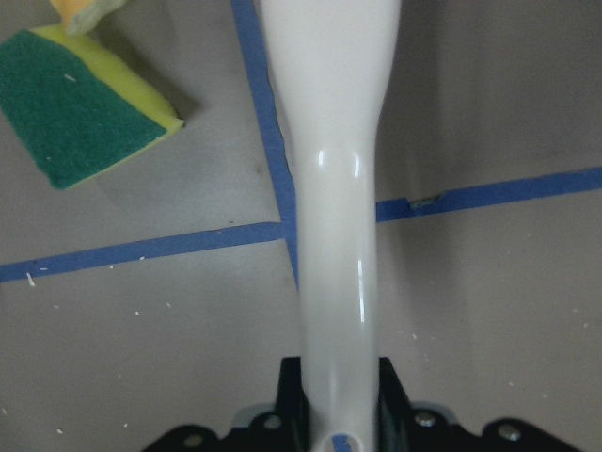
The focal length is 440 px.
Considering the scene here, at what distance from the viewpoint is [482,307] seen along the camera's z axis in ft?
0.701

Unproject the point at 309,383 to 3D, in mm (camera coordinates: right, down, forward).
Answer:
(2, 46, 127)

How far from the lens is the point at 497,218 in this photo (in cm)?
19.8

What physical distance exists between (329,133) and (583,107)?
0.124 metres

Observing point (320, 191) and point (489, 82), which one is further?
point (489, 82)

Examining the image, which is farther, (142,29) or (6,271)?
(6,271)

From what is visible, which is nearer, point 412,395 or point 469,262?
point 469,262

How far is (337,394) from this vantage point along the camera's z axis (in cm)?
12.5

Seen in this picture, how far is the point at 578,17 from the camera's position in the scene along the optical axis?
0.548 ft

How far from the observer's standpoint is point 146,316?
23.6cm

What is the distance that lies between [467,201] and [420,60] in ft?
0.213

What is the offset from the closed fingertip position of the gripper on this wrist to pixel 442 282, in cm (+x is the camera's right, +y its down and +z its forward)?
(5.6, -3.0, 5.1)

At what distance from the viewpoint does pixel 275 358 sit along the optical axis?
9.32 inches

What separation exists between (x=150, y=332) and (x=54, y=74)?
137mm

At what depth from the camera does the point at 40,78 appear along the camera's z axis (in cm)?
17.0

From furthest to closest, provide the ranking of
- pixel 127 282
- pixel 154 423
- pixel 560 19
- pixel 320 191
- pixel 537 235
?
pixel 154 423
pixel 127 282
pixel 537 235
pixel 560 19
pixel 320 191

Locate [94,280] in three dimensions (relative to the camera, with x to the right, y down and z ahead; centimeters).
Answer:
(-11.0, 2.9, 23.1)

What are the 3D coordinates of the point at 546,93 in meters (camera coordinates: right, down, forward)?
(0.099, -0.054, 0.178)

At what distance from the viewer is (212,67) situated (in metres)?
0.187

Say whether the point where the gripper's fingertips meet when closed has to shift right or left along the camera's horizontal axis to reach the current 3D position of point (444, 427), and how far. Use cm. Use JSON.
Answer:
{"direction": "right", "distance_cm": 2.4}

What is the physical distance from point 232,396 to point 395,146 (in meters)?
0.165

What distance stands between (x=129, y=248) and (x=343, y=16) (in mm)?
162

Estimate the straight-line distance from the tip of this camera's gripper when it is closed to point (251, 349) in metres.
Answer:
0.086

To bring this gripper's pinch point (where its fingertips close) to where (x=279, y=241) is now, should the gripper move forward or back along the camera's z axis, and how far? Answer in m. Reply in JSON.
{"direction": "forward", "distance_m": 0.052}

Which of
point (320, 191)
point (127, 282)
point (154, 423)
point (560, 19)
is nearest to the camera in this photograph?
point (320, 191)

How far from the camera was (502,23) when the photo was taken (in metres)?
0.170

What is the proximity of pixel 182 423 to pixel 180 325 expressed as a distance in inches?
2.70
